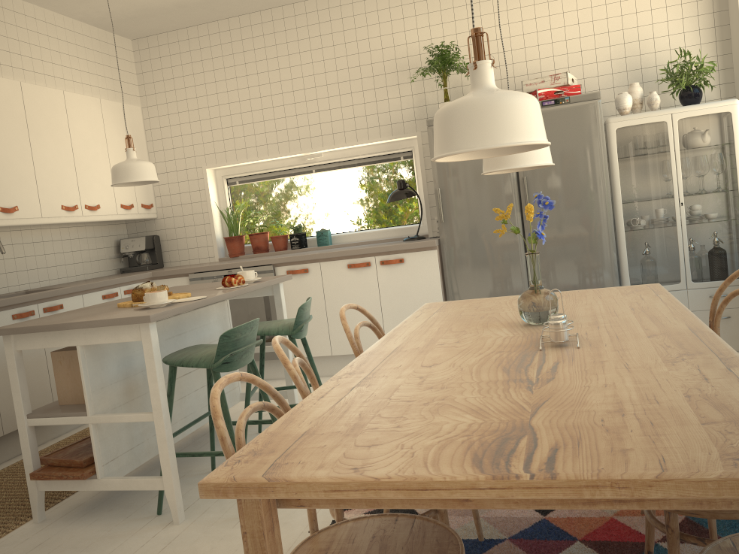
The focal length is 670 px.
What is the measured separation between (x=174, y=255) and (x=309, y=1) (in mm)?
2408

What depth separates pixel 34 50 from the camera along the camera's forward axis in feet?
15.1

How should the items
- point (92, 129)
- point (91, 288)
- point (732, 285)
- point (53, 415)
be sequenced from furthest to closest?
1. point (92, 129)
2. point (91, 288)
3. point (732, 285)
4. point (53, 415)

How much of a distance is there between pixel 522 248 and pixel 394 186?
1.34m

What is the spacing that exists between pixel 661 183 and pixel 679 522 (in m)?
2.64

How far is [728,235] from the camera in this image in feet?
13.8

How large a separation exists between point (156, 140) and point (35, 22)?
1.34 metres

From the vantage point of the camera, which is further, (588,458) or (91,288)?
(91,288)

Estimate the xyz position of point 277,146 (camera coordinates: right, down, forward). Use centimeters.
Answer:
(-75, -107, 544)

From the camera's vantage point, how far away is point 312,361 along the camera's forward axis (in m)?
3.70

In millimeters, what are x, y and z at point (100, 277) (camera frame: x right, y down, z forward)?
(-2150, 6, 5337)

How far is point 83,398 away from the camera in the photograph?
9.61 ft

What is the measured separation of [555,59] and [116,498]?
13.0 ft

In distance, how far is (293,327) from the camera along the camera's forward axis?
10.9 ft

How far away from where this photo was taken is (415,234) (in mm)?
5352

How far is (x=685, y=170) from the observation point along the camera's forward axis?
422 cm

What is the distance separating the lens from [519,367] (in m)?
1.48

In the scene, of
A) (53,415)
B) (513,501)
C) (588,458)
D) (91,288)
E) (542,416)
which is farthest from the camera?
(91,288)

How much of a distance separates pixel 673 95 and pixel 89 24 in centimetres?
434

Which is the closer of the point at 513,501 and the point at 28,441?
the point at 513,501

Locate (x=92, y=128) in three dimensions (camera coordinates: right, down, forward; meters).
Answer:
(-2.12, -1.13, 5.09)

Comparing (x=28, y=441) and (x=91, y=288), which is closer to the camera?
(x=28, y=441)

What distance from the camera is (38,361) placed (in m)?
4.09
